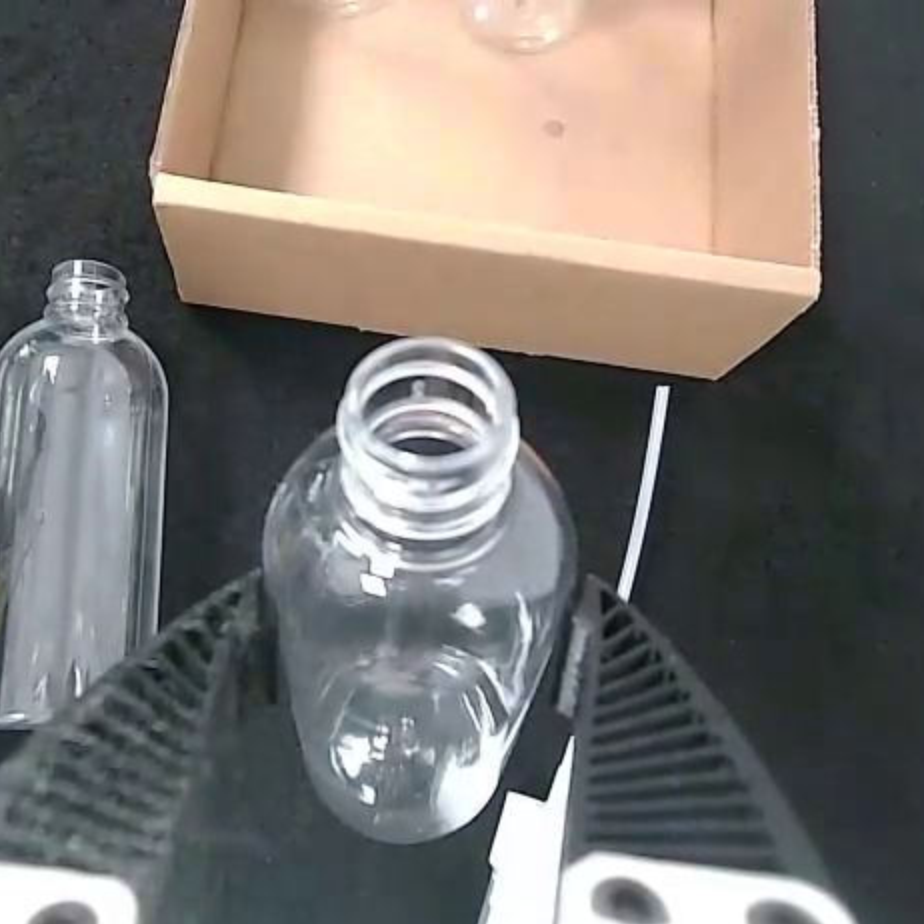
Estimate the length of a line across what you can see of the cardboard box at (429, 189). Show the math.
Physical size ≈ 14.6 cm
Edges: (155, 189), (817, 189)
Apparent size = 817 − 155 = 662 px
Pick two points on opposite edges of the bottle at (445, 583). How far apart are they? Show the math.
Physical size ≈ 4.2 cm
Edges: (277, 618), (575, 557)
Apparent size = √((575 − 277)² + (618 − 557)²) = 304 px
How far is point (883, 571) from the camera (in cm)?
23.6
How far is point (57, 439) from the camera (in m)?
0.21
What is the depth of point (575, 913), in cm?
7.5
